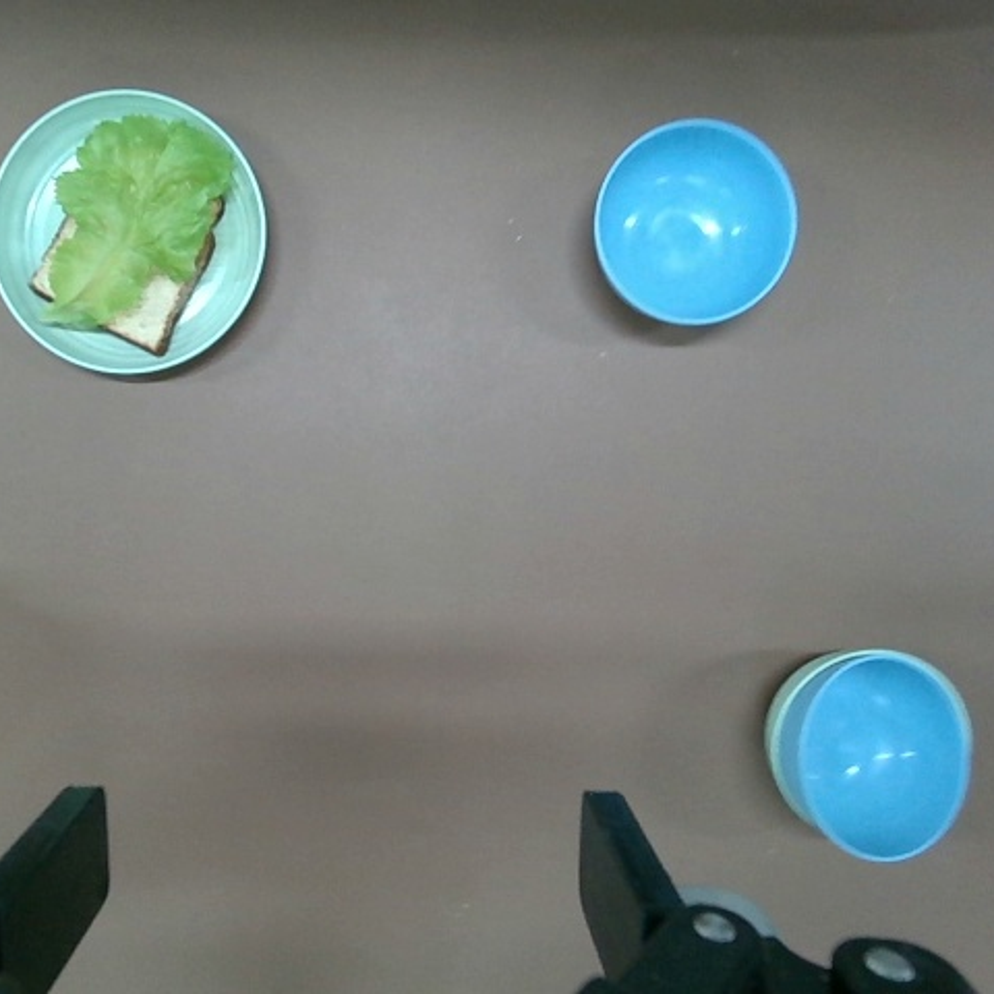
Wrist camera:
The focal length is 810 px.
In photo terms, if a rope tied to the blue bowl at pixel column 696, row 201 is pulled rightwards, does the blue bowl at pixel column 696, row 201 move away from the centre or toward the centre? Away from the centre.
After spinning the image a full circle, would the green bowl at pixel column 25, row 216 lie left or right of centre? Left.
